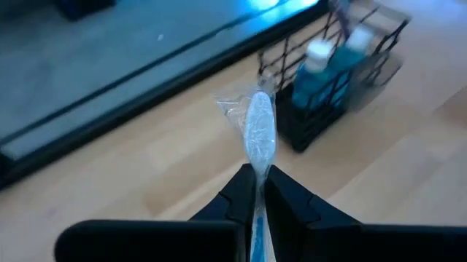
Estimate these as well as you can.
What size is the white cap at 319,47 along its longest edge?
3.2 cm.
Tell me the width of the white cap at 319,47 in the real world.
2.2 cm.
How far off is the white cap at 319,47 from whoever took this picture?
23.3 cm.
